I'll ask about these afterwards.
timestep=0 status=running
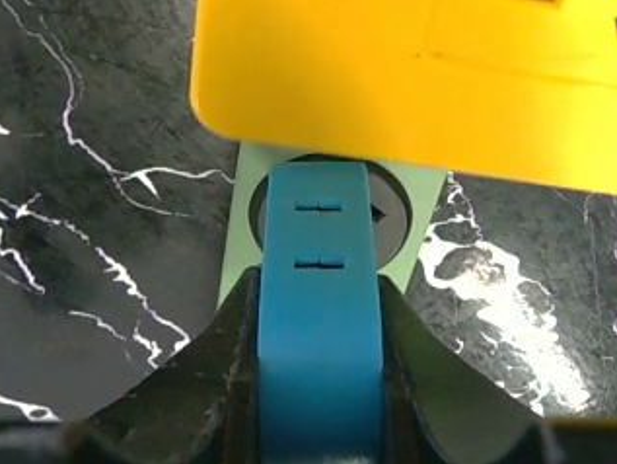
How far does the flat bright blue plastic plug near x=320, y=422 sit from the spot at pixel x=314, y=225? approximately 1.3 in
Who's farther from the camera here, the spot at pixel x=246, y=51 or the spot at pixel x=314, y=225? the spot at pixel x=314, y=225
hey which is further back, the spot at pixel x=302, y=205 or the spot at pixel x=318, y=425 the spot at pixel x=302, y=205
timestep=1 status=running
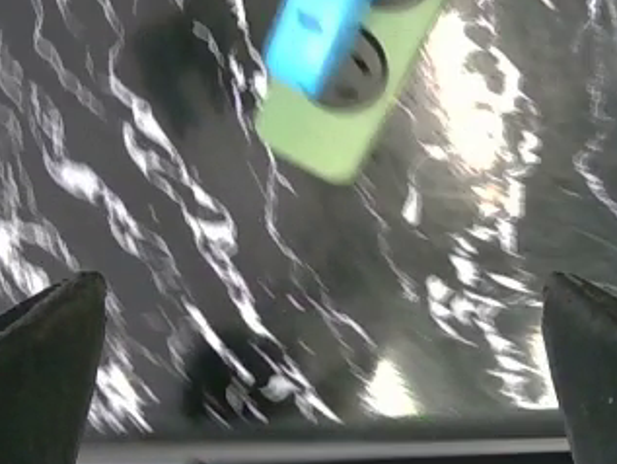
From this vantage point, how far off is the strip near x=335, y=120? approximately 11.4 in
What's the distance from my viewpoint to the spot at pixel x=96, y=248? approximately 16.7 in
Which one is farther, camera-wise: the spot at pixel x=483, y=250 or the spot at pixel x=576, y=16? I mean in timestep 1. the spot at pixel x=483, y=250
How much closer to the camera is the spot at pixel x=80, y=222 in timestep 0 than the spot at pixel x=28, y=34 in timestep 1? 5.5 in
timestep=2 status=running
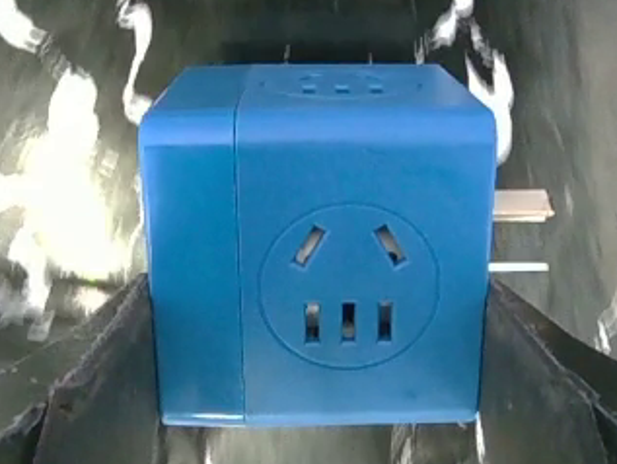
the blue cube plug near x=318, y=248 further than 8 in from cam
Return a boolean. false
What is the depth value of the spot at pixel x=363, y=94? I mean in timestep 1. approximately 10.9 in
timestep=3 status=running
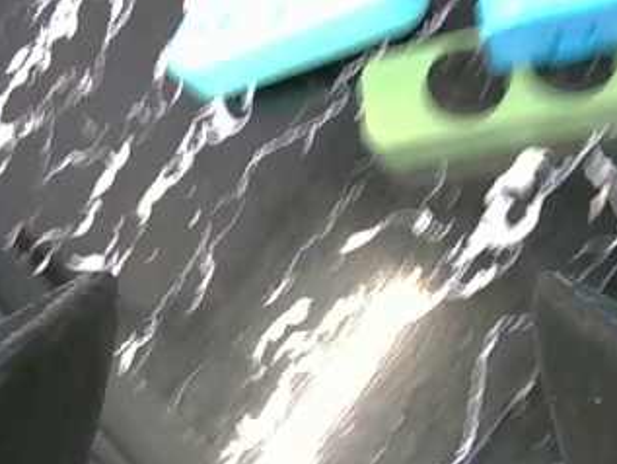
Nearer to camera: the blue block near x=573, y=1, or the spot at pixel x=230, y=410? the blue block near x=573, y=1
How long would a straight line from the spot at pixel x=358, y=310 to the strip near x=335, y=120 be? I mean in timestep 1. approximately 4.9 in
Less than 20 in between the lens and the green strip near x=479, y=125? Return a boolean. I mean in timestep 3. true
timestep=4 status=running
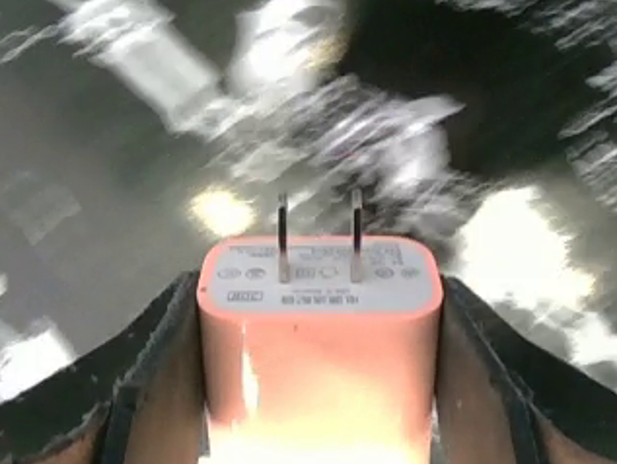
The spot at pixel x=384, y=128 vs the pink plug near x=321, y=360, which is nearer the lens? the pink plug near x=321, y=360
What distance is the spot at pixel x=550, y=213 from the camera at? approximately 6.4 in
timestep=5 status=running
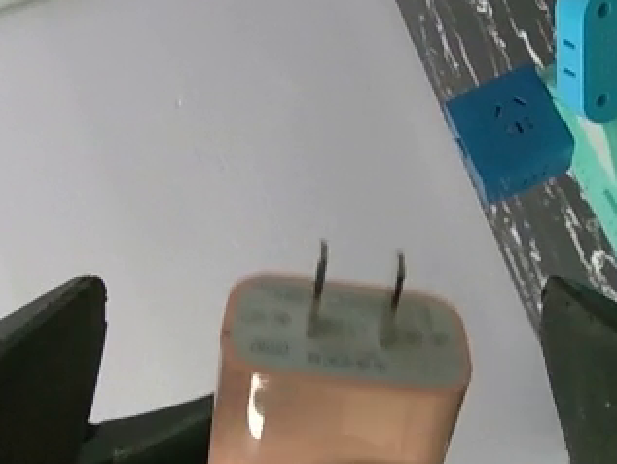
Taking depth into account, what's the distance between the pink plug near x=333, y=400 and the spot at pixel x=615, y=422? approximately 1.7 in
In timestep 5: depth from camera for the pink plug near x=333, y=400 approximately 4.8 in
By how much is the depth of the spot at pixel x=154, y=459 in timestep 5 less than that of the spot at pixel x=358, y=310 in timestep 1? 8.3 in
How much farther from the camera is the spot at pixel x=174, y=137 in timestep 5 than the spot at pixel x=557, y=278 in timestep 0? 26.6 in
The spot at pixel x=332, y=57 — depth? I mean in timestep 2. approximately 7.7 in
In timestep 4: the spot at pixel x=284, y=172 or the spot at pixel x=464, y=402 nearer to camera the spot at pixel x=464, y=402
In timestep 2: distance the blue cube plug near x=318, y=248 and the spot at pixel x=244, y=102 approximately 1.1 in
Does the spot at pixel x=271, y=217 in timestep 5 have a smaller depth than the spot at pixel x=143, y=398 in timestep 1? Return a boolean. false
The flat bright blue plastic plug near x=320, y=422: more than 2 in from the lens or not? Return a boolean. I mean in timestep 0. true
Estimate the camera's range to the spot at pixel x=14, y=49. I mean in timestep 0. approximately 7.1 in
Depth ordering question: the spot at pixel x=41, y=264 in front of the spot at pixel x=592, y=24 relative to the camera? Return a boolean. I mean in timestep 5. false
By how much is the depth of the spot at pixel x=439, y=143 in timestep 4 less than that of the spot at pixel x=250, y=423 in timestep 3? 7.7 in
